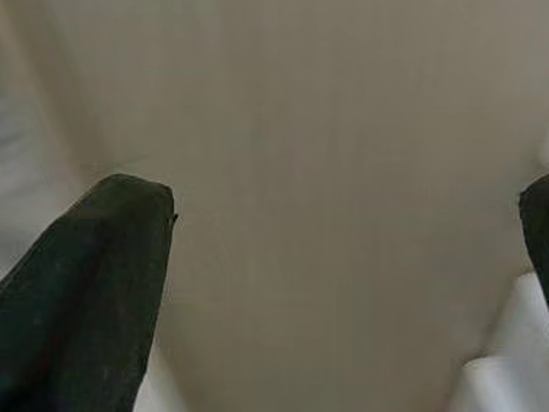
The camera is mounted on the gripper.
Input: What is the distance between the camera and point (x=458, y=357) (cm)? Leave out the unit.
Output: 51.8
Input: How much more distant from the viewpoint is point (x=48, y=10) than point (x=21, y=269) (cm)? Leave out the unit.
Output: 12.9
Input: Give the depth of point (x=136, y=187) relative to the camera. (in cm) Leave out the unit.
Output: 9.4
